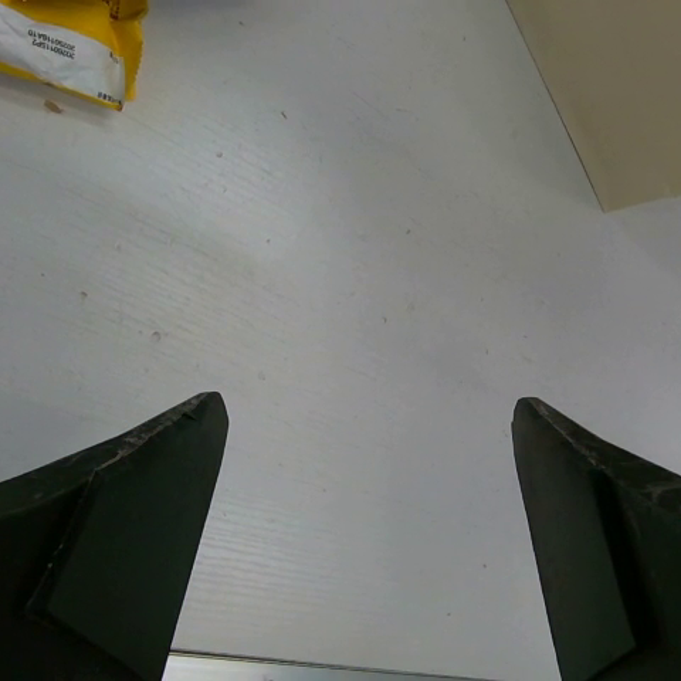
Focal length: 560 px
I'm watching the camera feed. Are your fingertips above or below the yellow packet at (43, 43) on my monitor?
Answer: Below
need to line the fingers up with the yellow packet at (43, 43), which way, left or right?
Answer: Left
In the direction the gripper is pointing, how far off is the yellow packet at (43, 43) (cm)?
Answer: Roughly 14.3 cm
